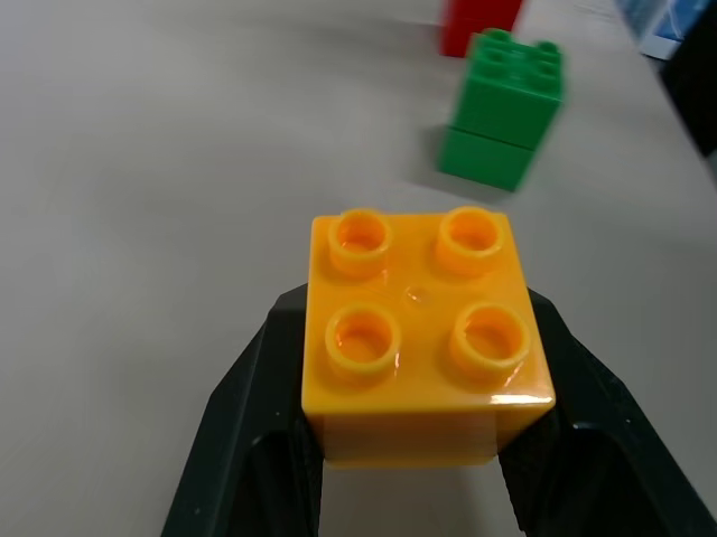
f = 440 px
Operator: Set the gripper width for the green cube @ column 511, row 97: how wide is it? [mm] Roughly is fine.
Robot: around 30 mm
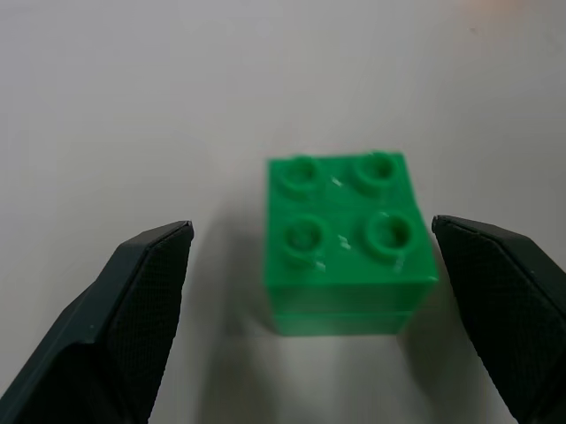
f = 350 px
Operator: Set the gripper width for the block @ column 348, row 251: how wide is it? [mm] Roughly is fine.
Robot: around 33 mm
